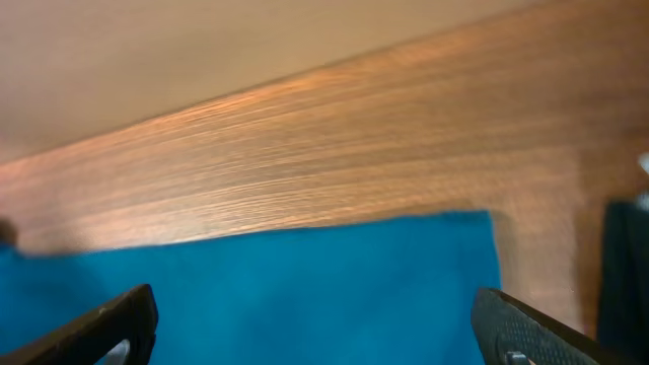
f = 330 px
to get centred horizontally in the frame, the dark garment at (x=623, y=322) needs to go left.
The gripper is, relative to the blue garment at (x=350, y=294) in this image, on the left.
